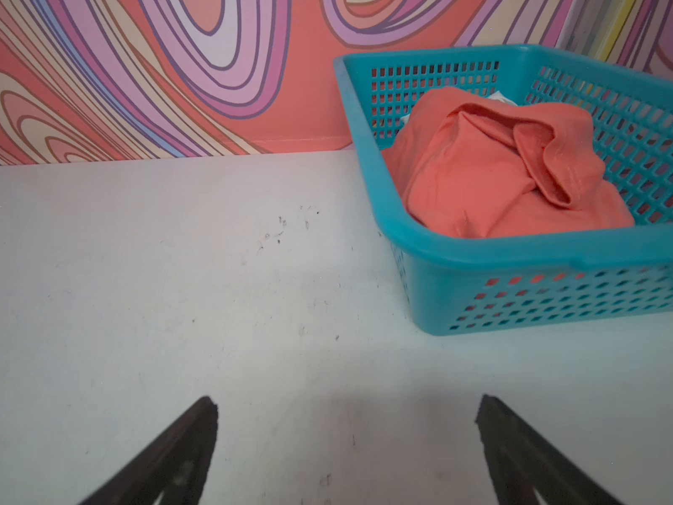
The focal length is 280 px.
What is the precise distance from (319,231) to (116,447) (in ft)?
0.643

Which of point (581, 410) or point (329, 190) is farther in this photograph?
point (329, 190)

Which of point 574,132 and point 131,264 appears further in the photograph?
point 131,264

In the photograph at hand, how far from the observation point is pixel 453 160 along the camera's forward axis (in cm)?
19.7

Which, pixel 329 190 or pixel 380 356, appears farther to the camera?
pixel 329 190

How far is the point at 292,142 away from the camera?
0.438 metres

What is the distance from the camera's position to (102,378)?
186 mm

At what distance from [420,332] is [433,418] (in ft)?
0.168

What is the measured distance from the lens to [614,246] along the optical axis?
9.7 centimetres

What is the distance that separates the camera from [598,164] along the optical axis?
0.614 feet

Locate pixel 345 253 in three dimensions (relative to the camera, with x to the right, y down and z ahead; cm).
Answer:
(0.8, 0.0, 25.2)

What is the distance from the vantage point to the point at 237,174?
14.53 inches

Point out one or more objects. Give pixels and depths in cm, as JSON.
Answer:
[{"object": "teal basket", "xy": [568, 284], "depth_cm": 14.2}, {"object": "orange-coral t-shirt", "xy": [494, 183], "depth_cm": 18.6}]

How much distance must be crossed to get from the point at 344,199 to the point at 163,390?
0.223m

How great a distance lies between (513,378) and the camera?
167mm

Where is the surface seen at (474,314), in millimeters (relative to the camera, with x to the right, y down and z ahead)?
(81, 34, 164)

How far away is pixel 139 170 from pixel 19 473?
1.076 feet

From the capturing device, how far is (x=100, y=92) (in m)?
0.395
